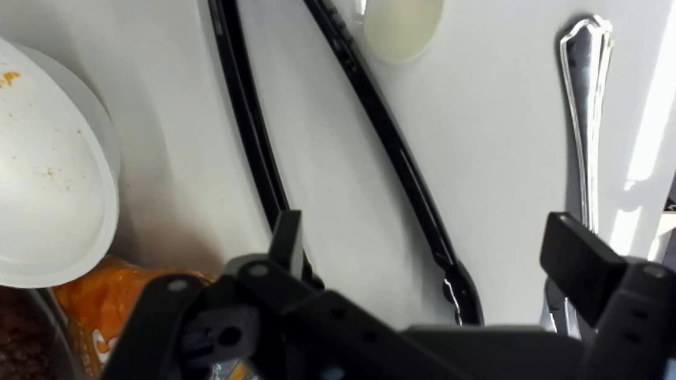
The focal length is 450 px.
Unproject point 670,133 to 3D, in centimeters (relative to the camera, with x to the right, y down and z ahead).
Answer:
(17.2, -2.9, 23.2)

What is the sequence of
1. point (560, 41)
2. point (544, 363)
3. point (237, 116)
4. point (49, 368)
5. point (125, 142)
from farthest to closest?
point (49, 368), point (125, 142), point (237, 116), point (560, 41), point (544, 363)

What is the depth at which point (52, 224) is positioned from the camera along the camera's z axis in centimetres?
29.1

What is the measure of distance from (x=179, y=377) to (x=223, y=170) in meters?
0.200

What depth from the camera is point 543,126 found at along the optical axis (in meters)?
0.239

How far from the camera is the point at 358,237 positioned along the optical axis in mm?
286

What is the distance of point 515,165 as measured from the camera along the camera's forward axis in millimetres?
250

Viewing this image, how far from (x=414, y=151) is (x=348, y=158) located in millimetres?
38

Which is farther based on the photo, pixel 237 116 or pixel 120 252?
pixel 120 252

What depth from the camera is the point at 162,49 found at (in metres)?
0.243

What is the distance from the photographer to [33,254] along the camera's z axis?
272mm

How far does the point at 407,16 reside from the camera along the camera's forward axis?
0.214 meters

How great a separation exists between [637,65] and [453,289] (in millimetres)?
156

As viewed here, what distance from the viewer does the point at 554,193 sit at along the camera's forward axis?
255mm

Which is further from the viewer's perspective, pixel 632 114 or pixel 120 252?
pixel 120 252

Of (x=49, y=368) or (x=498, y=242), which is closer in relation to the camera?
(x=498, y=242)

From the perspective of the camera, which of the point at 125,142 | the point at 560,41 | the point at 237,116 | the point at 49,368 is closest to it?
the point at 560,41

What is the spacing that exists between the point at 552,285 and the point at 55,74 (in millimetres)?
298

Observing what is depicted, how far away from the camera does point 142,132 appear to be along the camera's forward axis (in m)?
0.269

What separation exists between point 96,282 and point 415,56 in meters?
0.220

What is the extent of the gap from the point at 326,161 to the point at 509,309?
15.7cm

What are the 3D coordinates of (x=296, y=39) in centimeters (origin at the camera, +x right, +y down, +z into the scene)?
(-2.2, -7.8, 23.3)

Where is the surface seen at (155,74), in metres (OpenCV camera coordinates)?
(-0.102, -0.065, 0.251)
